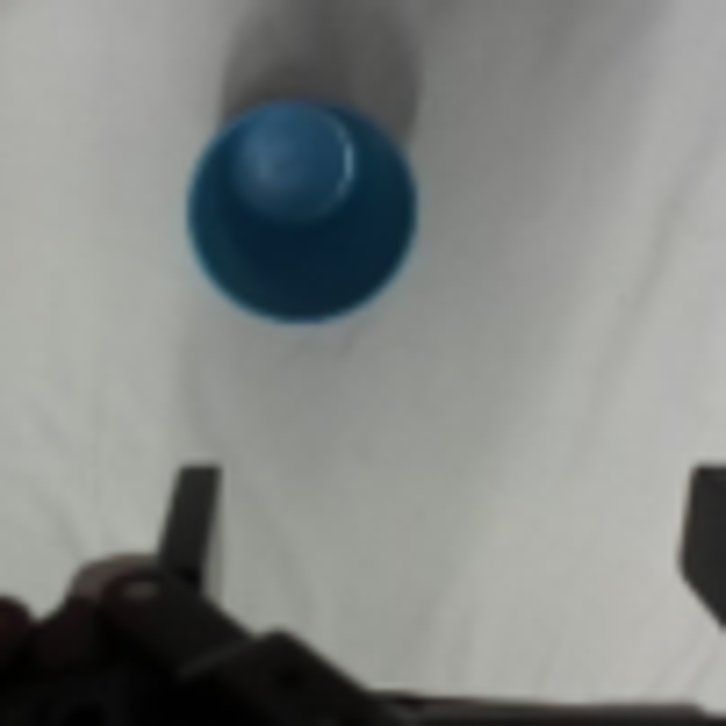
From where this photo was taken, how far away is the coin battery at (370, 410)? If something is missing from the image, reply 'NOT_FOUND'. NOT_FOUND
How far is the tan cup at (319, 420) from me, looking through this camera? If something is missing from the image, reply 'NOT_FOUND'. NOT_FOUND
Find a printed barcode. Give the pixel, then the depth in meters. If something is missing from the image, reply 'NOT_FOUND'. NOT_FOUND
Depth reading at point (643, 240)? That's 0.399 m.
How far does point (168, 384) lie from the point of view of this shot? Its depth is about 0.406 m.
